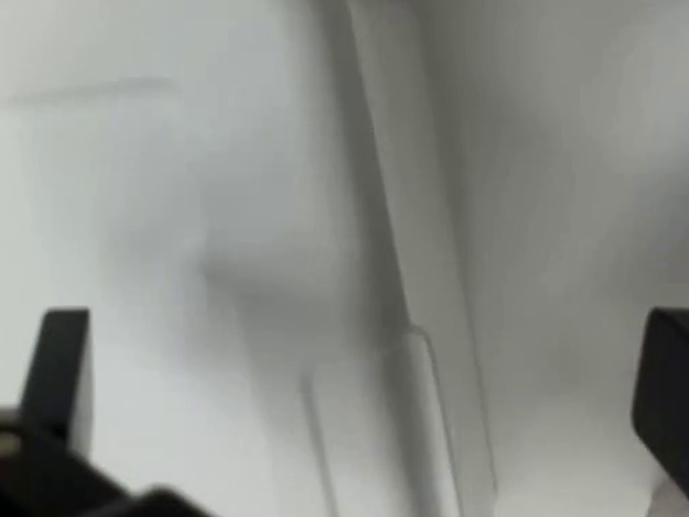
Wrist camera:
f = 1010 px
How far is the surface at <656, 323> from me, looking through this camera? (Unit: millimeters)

163

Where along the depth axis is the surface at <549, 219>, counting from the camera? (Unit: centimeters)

27.7

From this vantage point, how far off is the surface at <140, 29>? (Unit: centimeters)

15.5

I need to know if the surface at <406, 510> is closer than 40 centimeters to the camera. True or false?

true

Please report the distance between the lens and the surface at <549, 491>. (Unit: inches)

12.0

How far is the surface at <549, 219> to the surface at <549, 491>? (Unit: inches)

3.2

